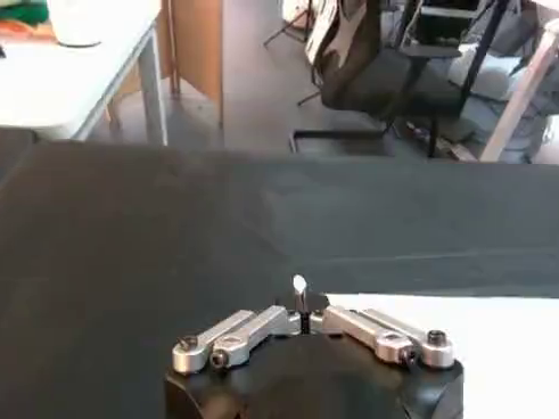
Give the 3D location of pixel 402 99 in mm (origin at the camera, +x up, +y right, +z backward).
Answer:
(389, 436, -1323)

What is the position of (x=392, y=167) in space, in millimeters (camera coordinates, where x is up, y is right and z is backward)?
(43, 116, -386)

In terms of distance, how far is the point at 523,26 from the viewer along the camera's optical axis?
251.6cm

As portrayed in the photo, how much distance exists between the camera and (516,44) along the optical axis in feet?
8.46

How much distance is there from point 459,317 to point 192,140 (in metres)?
1.86

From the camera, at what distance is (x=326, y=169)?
0.38 metres

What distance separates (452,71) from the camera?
280.8cm

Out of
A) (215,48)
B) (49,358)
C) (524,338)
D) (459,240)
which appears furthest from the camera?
(215,48)

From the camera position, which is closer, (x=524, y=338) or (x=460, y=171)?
(x=524, y=338)

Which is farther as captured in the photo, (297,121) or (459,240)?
(297,121)

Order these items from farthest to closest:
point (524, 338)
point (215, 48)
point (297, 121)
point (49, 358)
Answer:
1. point (297, 121)
2. point (215, 48)
3. point (524, 338)
4. point (49, 358)

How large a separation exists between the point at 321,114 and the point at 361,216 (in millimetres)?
2061

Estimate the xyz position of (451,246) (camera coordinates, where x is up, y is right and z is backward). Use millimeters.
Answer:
(-30, 142, -307)

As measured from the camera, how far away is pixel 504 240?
0.32 metres

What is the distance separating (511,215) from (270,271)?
0.23 metres

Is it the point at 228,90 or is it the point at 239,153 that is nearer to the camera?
the point at 239,153

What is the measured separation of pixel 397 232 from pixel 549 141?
198.9 centimetres

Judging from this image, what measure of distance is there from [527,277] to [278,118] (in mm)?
2024

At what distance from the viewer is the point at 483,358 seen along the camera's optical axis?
0.23 meters

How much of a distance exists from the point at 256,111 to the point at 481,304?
2128mm

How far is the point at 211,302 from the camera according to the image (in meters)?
0.25

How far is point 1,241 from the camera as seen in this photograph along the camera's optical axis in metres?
0.27

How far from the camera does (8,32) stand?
572 millimetres
